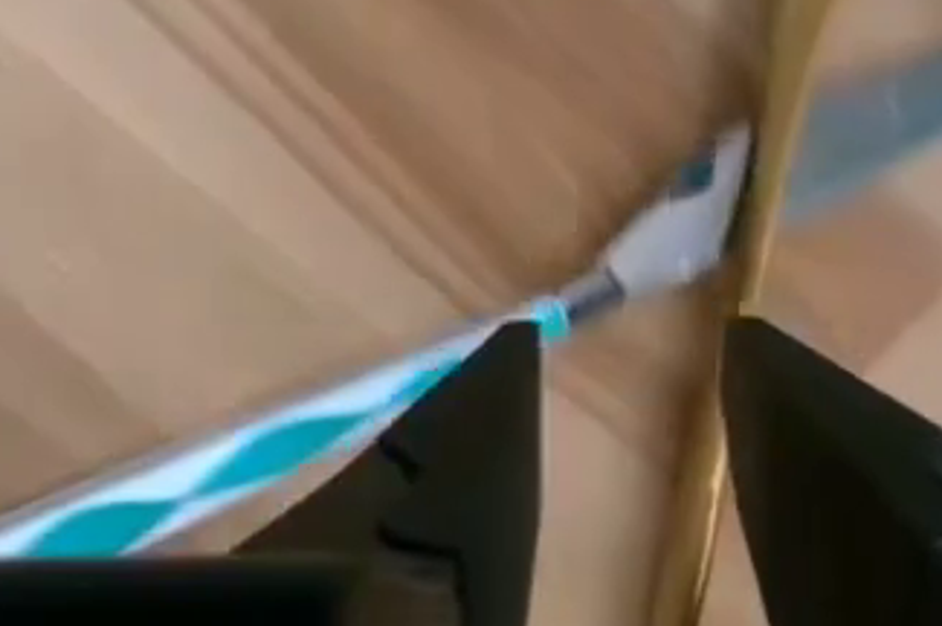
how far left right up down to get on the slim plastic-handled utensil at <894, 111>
5 centimeters right, 1 centimeter up
